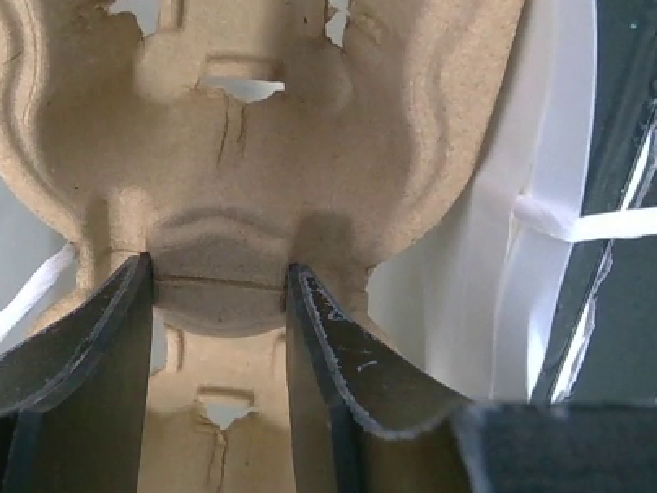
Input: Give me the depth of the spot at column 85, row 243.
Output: 13.7 cm
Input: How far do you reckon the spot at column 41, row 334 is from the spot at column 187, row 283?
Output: 5.1 cm
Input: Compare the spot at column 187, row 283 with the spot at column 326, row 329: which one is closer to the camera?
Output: the spot at column 326, row 329
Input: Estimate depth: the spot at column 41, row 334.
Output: 9.4 cm
